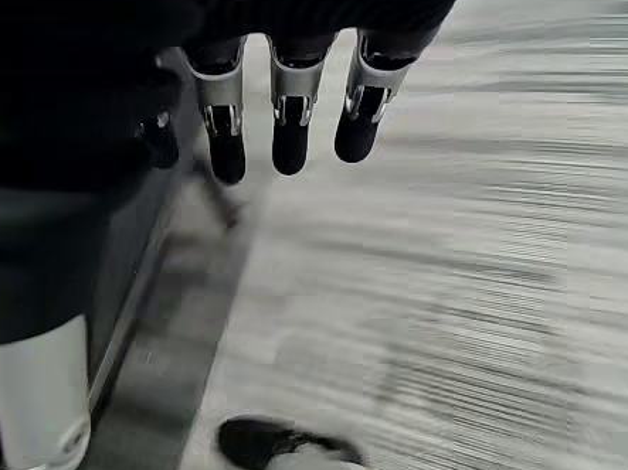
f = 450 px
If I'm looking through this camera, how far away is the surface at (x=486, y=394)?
585 mm

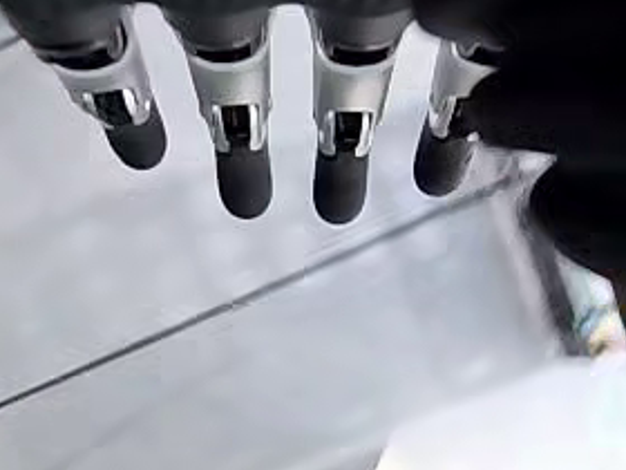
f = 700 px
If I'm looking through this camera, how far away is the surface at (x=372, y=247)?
763 mm

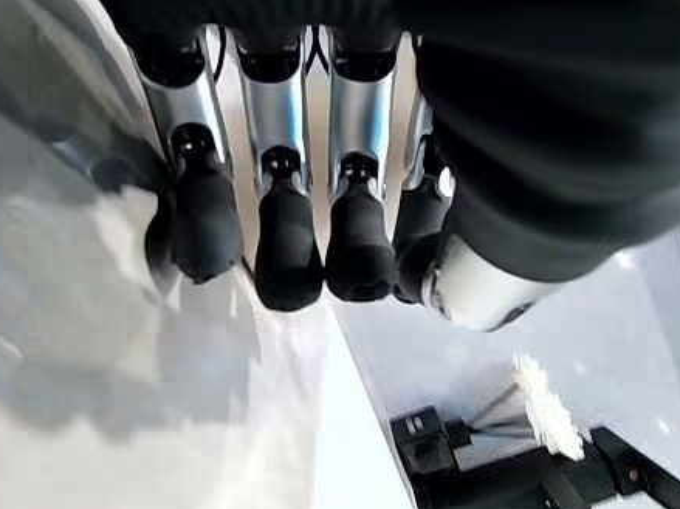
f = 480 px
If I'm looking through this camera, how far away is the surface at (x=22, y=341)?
75 mm

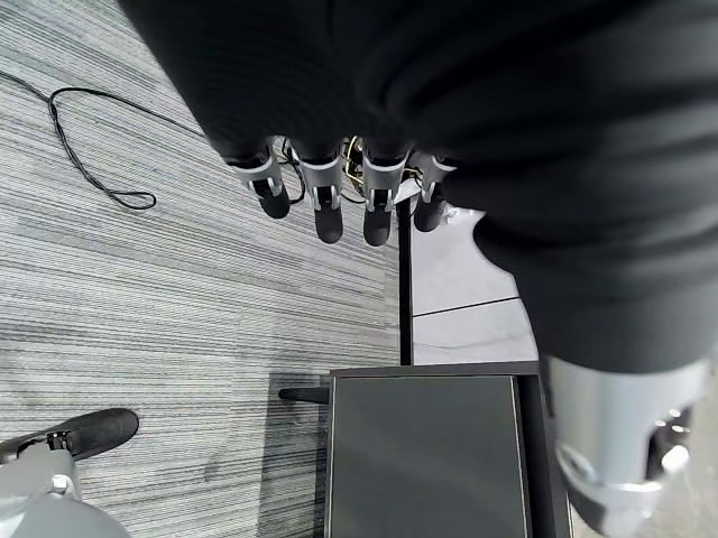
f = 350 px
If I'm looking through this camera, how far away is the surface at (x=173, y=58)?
72 mm

